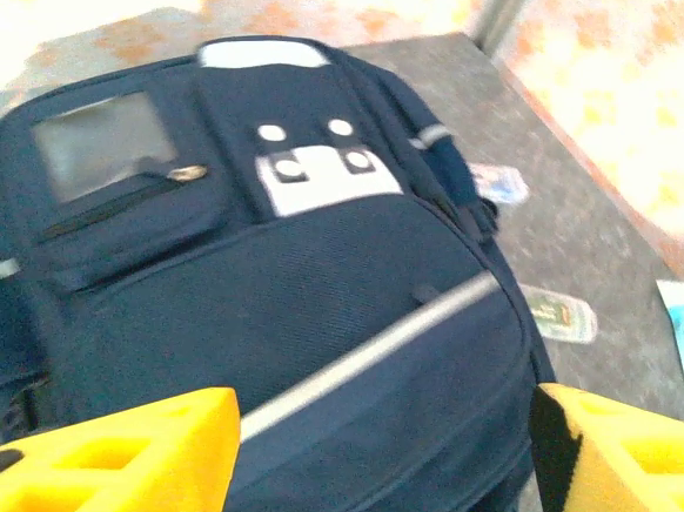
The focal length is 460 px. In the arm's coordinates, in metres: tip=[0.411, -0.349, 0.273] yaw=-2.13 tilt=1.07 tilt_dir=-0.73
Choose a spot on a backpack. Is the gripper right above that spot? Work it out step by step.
Backpack: pixel (249, 215)
Going straight down, the gripper lands at: (282, 490)
Offset right in the image ~ -0.037 m
Offset up in the image ~ 0.161 m
Image right, in the arm's axes = (cos(yaw), sin(yaw)) = (cos(-2.13), sin(-2.13)) = (-0.531, -0.848)
Image up, in the arm's axes = (-sin(yaw), cos(yaw)) = (0.848, -0.531)
Move = offset right * image right + offset up * image up = -0.037 * (-0.531, -0.848) + 0.161 * (0.848, -0.531) = (0.156, -0.054) m
New position = tip + move = (0.411, -0.349) + (0.156, -0.054) = (0.567, -0.403) m
Distance to move = sqrt(0.156**2 + (-0.054)**2) = 0.165 m
Lined up (within 0.02 m)? 0.165 >= 0.02, so no
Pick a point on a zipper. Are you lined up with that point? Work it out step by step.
Zipper: pixel (176, 179)
Going straight down, the gripper lands at: (282, 490)
Offset right in the image ~ -0.088 m
Offset up in the image ~ 0.180 m
Image right, in the arm's axes = (cos(yaw), sin(yaw)) = (cos(-2.13), sin(-2.13)) = (-0.531, -0.848)
Image up, in the arm's axes = (-sin(yaw), cos(yaw)) = (0.848, -0.531)
Move = offset right * image right + offset up * image up = -0.088 * (-0.531, -0.848) + 0.180 * (0.848, -0.531) = (0.199, -0.021) m
New position = tip + move = (0.411, -0.349) + (0.199, -0.021) = (0.610, -0.370) m
Distance to move = sqrt(0.199**2 + (-0.021)**2) = 0.200 m
Lined up (within 0.02 m)? 0.200 >= 0.02, so no
